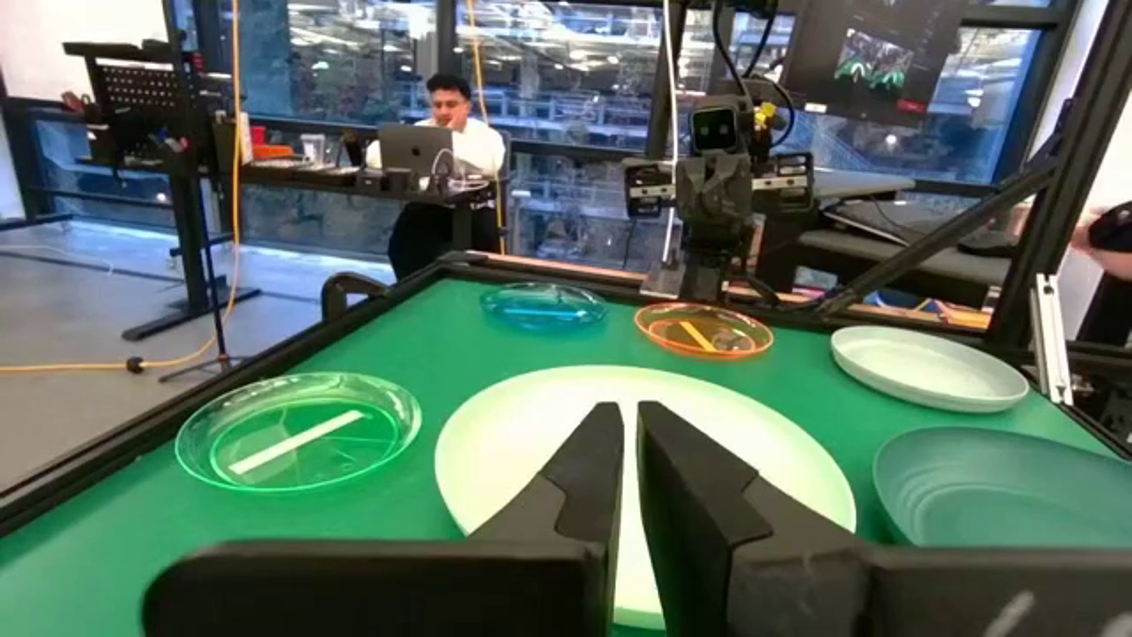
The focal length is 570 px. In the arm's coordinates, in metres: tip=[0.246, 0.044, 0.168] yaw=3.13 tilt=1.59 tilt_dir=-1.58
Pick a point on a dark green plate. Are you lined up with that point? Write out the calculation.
Dark green plate: pixel (980, 487)
Going straight down, the gripper lands: below the image
Offset right in the image ≈ 0.312 m
Offset up in the image ≈ 0.266 m
Image right, in the arm's axes = (cos(yaw), sin(yaw)) = (cos(3.13), sin(3.13)) = (-1.000, 0.012)
Image up, in the arm's axes = (-sin(yaw), cos(yaw)) = (-0.012, -1.000)
Move = offset right · image right + offset up · image up = 0.312 · (-1.000, 0.012) + 0.266 · (-0.012, -1.000) = (-0.315, -0.262) m
Target = tip + move = (0.246, 0.044) + (-0.315, -0.262) = (-0.069, -0.218) m
Length of the move = √((-0.315)² + (-0.262)²) = 0.410 m
Lined up (within 0.02 m)? 0.410 ≥ 0.02, so no
